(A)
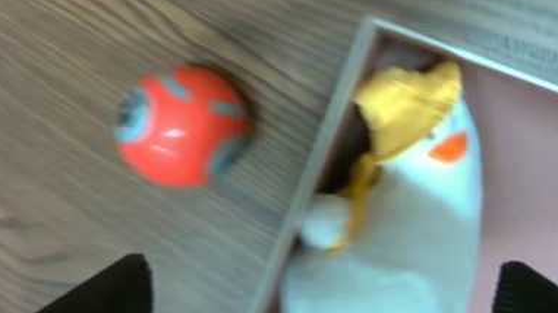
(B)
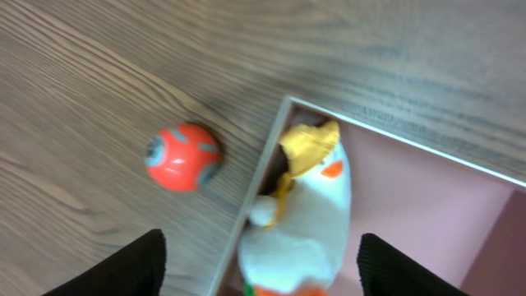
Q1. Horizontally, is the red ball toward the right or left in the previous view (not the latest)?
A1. Left.

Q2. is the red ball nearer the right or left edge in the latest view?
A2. Left.

